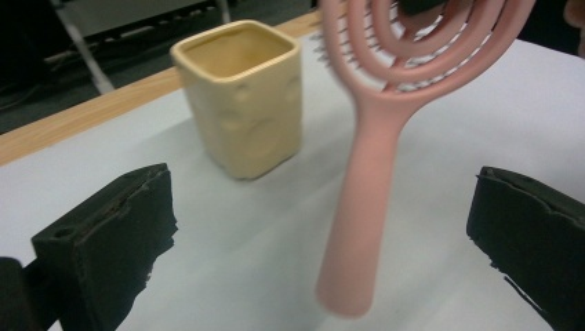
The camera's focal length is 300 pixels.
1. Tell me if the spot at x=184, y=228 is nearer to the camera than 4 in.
no
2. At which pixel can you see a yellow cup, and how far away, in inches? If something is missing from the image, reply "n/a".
x=240, y=97, 8 in
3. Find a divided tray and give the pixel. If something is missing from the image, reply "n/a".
n/a
